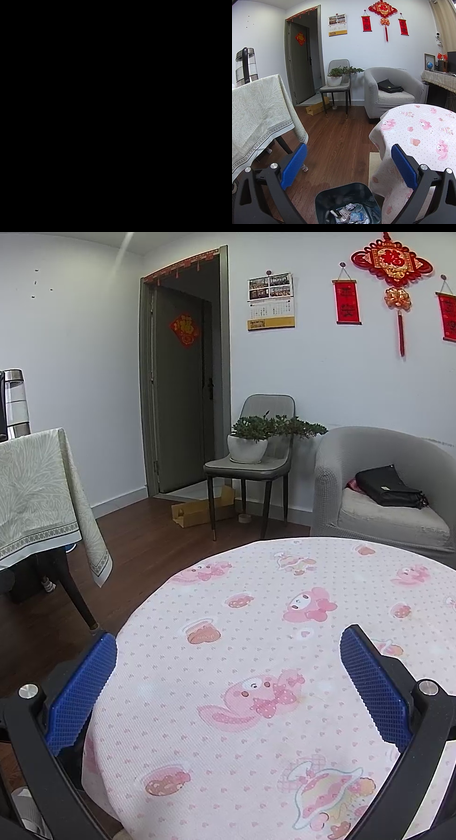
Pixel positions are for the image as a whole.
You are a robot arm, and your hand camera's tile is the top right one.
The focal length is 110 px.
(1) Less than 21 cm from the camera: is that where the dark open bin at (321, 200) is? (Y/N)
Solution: N
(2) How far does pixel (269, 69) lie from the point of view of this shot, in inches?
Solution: About 56.0 in from the camera.
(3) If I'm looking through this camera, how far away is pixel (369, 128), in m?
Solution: The depth is 1.201 m.
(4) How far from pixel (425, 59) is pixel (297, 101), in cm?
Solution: Close to 271.4 cm.
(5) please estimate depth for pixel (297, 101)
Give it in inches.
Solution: I'd say 89.5 in.
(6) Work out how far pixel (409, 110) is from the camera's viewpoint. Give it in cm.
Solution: 39.2 cm or so.
